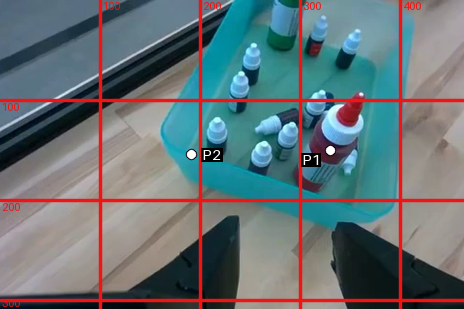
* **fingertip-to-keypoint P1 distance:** 0.14 m.
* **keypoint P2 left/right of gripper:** Left.
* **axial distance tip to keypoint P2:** 0.13 m.
